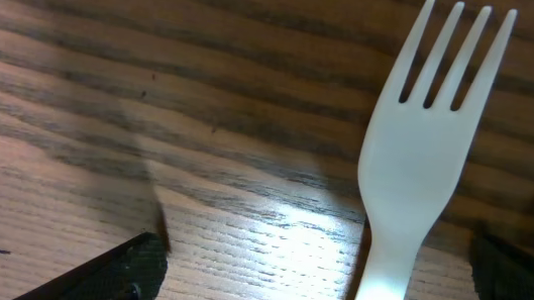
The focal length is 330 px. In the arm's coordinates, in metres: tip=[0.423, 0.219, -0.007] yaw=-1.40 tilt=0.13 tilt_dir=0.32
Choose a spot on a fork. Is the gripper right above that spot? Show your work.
Fork: at (418, 139)
Going straight down, the gripper lands at: (311, 246)
Gap right in the picture: about 0.026 m
Gap up in the picture: about 0.035 m
Picture right, in the arm's axes = (cos(yaw), sin(yaw)) = (cos(-1.40), sin(-1.40)) = (0.170, -0.985)
Picture up, in the arm's axes = (-sin(yaw), cos(yaw)) = (0.985, 0.170)
Move = gap right * picture right + gap up * picture up = 0.026 * (0.170, -0.985) + 0.035 * (0.985, 0.170) = (0.039, -0.020) m
Goal = tip + move = (0.423, 0.219) + (0.039, -0.020) = (0.462, 0.199) m
Length of the move = sqrt(0.039^2 + (-0.020)^2) = 0.044 m
Lined up (within 0.02 m)? 0.044 >= 0.02, so no
